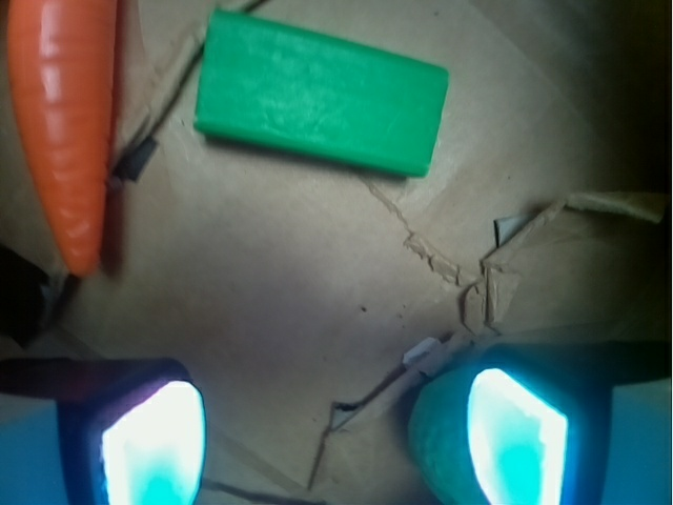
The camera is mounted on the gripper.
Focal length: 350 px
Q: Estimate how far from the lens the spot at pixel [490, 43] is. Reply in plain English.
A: 98 mm from the camera.
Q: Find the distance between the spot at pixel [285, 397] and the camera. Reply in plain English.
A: The camera is 111 mm from the spot at pixel [285, 397].
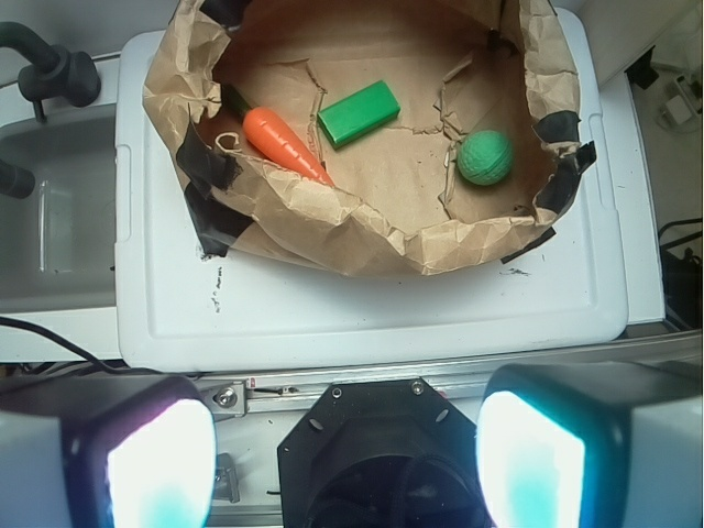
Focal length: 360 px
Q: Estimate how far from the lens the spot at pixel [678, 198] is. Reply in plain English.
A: 297 mm from the camera.
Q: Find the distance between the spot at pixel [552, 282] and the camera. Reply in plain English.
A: The camera is 293 mm from the spot at pixel [552, 282].
